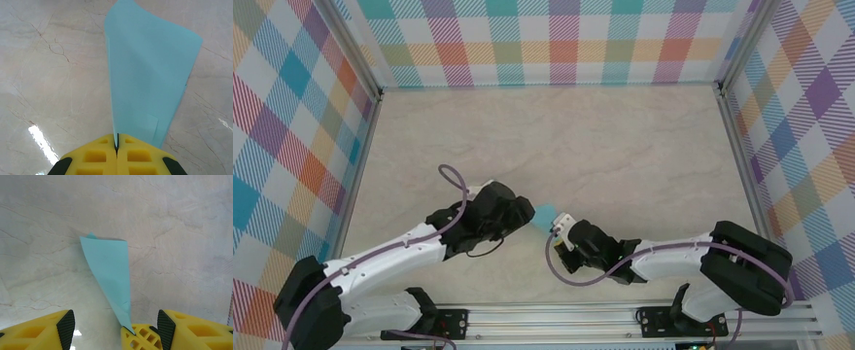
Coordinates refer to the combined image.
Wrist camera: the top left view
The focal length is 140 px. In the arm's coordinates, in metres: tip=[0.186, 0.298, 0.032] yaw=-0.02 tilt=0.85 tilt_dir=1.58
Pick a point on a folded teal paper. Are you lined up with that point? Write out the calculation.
Folded teal paper: at (145, 80)
Where the gripper would land, going straight down: (118, 142)
Offset right in the image ≈ 0.026 m
Offset up in the image ≈ 0.053 m
Image right, in the arm's axes = (cos(yaw), sin(yaw)) = (cos(-0.02), sin(-0.02)) = (1.000, -0.020)
Image up, in the arm's axes = (-sin(yaw), cos(yaw)) = (0.020, 1.000)
Move = offset right × image right + offset up × image up = 0.026 × (1.000, -0.020) + 0.053 × (0.020, 1.000) = (0.027, 0.052) m
Goal = tip + move = (0.186, 0.298) + (0.027, 0.052) = (0.213, 0.350) m
Length of the move = √(0.027² + 0.052²) = 0.059 m
Lined up (within 0.02 m)? 0.059 ≥ 0.02, so no
